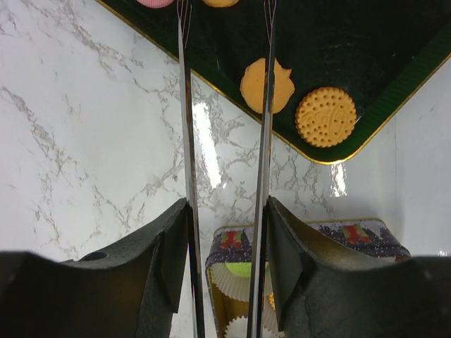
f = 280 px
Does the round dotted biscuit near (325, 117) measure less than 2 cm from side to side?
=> no
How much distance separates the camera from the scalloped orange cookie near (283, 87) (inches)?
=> The scalloped orange cookie near (283, 87) sits about 8.4 in away.
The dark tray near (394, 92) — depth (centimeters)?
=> Its depth is about 21.1 cm.
